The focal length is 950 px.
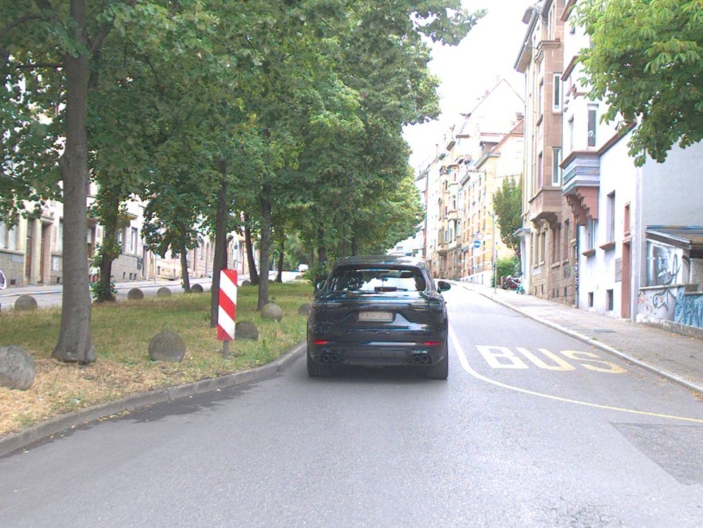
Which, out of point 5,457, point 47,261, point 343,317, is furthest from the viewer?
point 47,261

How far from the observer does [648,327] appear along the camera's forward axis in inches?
978

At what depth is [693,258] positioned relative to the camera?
2385 centimetres

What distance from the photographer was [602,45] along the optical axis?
15546mm

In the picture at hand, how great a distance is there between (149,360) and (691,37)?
9715mm

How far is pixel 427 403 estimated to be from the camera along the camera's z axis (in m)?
11.0

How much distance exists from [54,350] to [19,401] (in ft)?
12.1

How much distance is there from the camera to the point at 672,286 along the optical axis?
24357mm

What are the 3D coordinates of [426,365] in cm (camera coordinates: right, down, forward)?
(99, 128, 1258)

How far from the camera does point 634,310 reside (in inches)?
1096

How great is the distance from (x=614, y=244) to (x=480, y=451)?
78.0 ft

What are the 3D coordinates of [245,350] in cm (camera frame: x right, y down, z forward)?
(-163, 127, 1470)

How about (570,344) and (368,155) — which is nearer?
(570,344)

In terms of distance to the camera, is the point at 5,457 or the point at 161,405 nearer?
the point at 5,457

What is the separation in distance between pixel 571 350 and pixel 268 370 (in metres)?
7.36

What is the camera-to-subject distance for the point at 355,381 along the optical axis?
12774 mm

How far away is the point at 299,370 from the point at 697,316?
1172 cm

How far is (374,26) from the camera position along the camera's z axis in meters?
11.3

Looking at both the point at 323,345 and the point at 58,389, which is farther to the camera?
the point at 323,345

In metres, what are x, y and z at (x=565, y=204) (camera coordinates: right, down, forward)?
(9.40, -2.50, 41.89)

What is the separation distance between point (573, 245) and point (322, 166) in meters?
18.0

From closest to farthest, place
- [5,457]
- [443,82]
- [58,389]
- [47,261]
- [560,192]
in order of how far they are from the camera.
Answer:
[5,457], [58,389], [443,82], [560,192], [47,261]

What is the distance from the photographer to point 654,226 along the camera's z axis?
2763 cm
